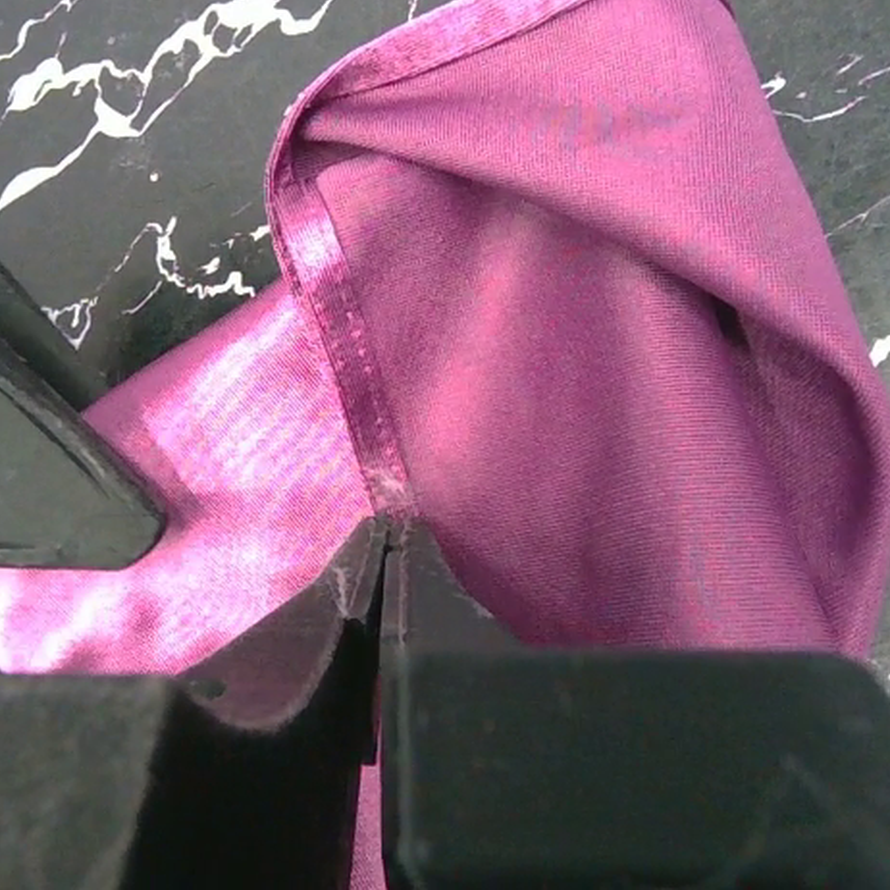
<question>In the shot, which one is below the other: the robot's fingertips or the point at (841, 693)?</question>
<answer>The point at (841, 693)</answer>
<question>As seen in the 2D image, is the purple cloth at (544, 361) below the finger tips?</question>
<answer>No</answer>
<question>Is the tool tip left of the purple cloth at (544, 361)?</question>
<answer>Yes</answer>
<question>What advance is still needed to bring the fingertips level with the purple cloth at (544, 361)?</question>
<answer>1.3 cm</answer>
